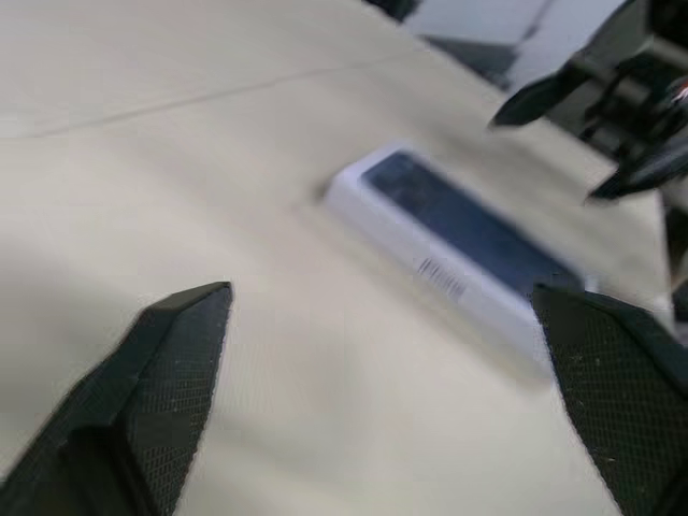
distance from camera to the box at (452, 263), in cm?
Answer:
Approximately 23 cm.
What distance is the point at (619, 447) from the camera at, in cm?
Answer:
Approximately 7 cm.
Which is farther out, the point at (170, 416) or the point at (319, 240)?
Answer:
The point at (319, 240).
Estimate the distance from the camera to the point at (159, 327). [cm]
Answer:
Approximately 7 cm.
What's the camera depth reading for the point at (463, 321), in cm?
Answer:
Approximately 24 cm.
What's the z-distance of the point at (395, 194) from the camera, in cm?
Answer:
Approximately 26 cm.
